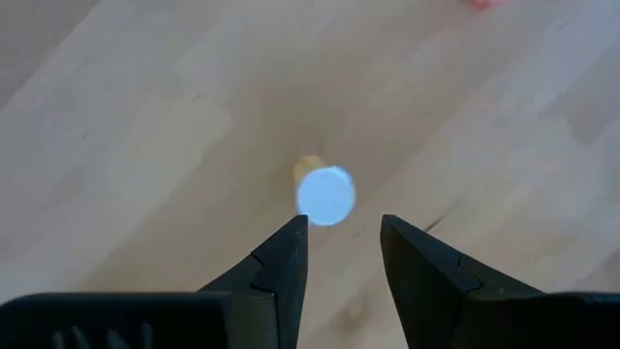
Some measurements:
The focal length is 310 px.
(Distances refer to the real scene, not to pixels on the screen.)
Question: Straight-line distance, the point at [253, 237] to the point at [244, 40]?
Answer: around 4.9 in

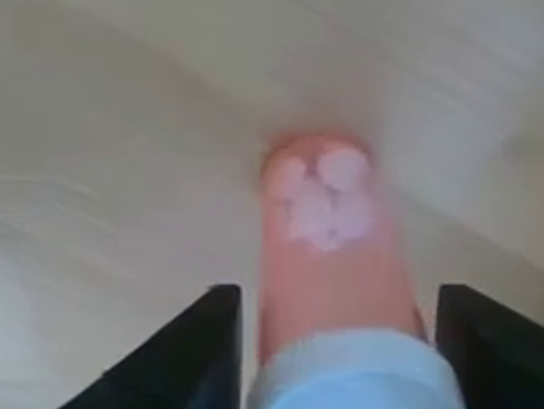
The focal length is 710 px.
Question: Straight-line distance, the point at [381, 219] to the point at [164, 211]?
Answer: around 1.9 in

